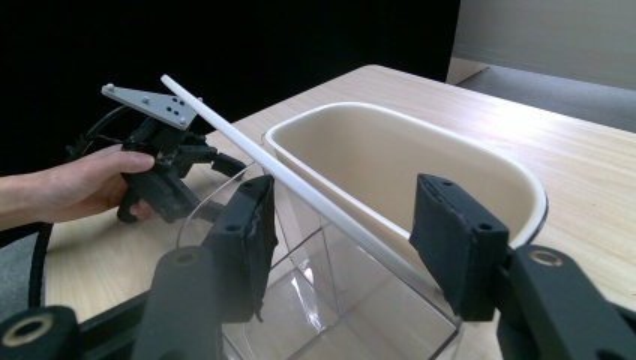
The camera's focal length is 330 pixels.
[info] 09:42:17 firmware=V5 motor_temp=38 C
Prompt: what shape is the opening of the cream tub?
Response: a rounded rectangle

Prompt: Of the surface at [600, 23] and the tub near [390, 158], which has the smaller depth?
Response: The tub near [390, 158].

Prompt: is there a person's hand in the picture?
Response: yes, a hand is reaching in from the left.

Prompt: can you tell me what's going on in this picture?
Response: a pair of dark gripper jaws is over a table with a cream tub, a clear plastic container and a long white strip, while a hand on the left holds a black device.

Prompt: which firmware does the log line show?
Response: the log line shows firmware V5.

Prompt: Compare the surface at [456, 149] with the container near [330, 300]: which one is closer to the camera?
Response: The surface at [456, 149].

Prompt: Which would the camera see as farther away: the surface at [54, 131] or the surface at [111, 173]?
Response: The surface at [54, 131].

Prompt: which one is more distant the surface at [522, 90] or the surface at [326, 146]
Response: The surface at [522, 90].

